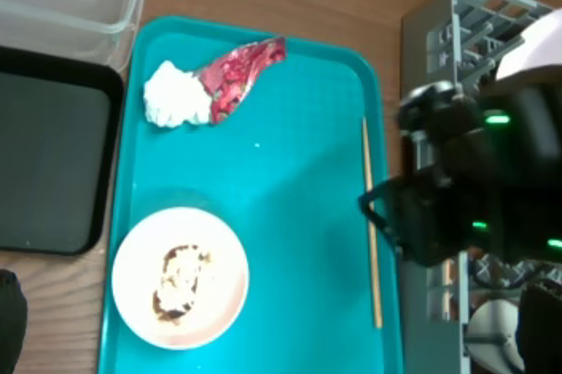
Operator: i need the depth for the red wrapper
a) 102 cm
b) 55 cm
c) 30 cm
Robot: b
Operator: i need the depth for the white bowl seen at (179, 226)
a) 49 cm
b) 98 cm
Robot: a
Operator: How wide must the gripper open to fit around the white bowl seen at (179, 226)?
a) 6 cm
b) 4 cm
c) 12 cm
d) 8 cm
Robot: c
